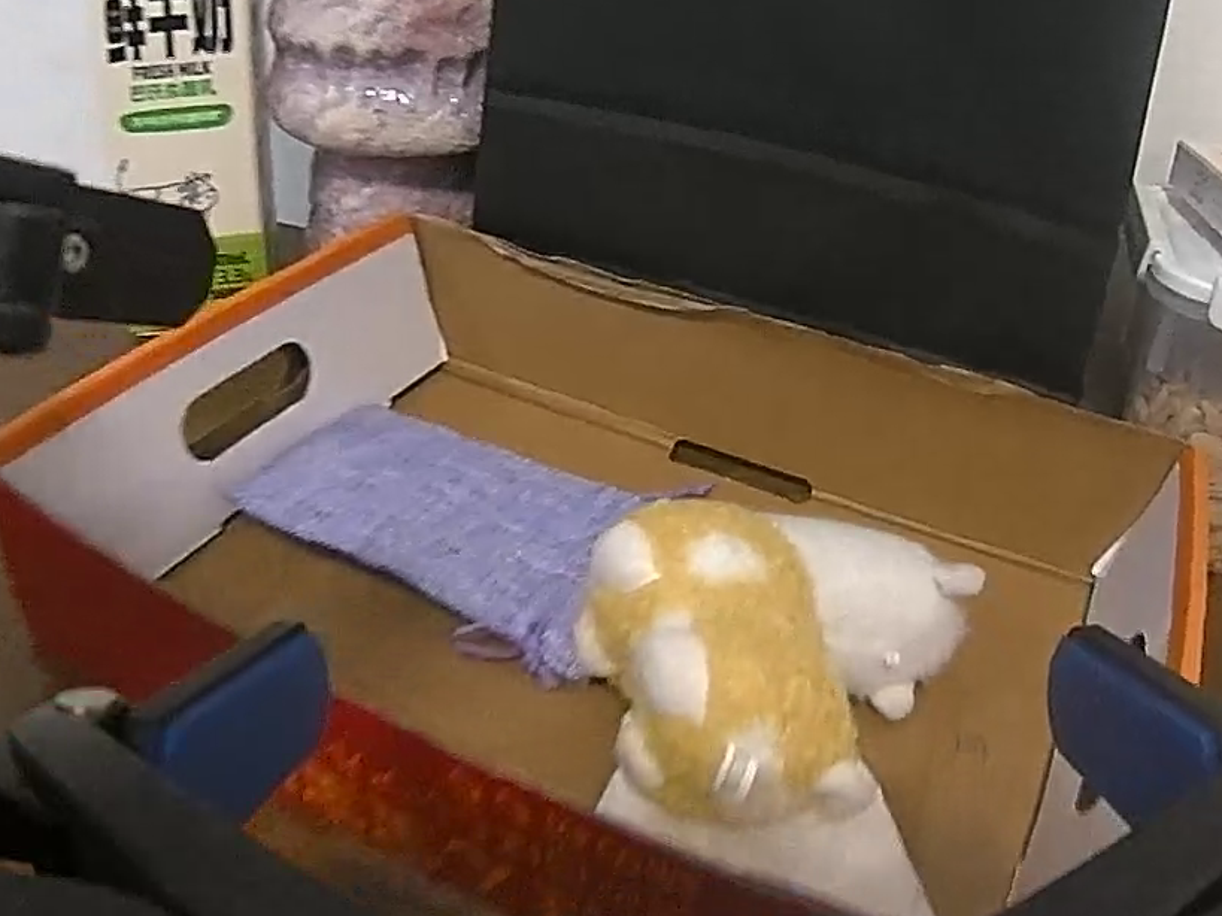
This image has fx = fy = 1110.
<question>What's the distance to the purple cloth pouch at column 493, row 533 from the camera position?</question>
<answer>The depth is 36.5 centimetres.</answer>
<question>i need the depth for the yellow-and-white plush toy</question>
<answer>The depth is 26.9 centimetres.</answer>
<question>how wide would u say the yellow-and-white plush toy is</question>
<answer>Around 5.1 centimetres, I'd say.</answer>
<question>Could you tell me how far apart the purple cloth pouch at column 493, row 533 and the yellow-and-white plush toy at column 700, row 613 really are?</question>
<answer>About 11.8 centimetres apart.</answer>
